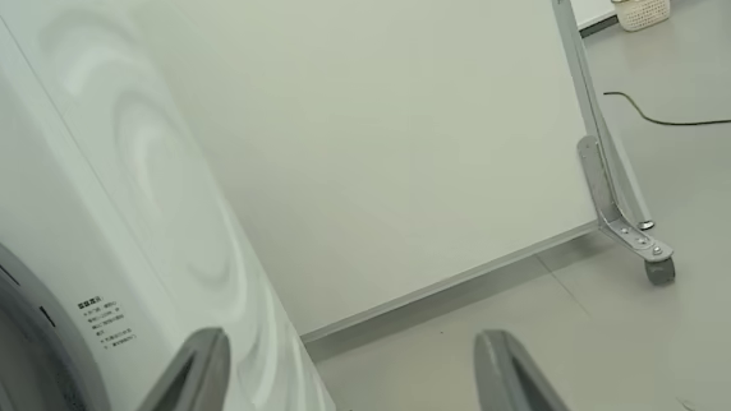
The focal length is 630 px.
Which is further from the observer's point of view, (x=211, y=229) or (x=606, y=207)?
(x=606, y=207)

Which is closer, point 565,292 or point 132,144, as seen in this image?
point 132,144

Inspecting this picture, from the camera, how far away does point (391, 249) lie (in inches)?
45.89

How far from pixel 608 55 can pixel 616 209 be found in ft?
5.393

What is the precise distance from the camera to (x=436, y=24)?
1057 mm

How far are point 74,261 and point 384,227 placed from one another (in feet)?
2.377

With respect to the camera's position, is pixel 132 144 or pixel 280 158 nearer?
pixel 132 144

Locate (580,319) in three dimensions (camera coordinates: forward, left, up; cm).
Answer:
(106.2, -35.7, -18.8)

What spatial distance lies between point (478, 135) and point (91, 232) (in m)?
0.771

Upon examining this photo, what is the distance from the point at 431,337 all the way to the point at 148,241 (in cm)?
73.8

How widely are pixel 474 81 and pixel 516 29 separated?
9.5 centimetres

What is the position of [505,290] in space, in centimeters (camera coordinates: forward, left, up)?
(125.5, -27.2, -16.4)

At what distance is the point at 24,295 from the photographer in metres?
0.447

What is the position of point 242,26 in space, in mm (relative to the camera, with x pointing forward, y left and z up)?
(1026, 190, 268)

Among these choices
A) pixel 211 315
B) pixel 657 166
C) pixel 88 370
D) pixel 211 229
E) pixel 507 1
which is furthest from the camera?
pixel 657 166

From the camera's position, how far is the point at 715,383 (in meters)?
0.809

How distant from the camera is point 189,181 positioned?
775 mm

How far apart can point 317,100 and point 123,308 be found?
64.5cm

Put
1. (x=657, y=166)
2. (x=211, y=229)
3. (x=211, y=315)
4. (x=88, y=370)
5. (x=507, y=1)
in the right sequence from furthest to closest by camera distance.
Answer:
(x=657, y=166) > (x=507, y=1) > (x=211, y=229) > (x=211, y=315) > (x=88, y=370)

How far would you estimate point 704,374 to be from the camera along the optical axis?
0.831m

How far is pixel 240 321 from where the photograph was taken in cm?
72.6

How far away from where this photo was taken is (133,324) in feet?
1.606

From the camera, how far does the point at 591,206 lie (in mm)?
1186
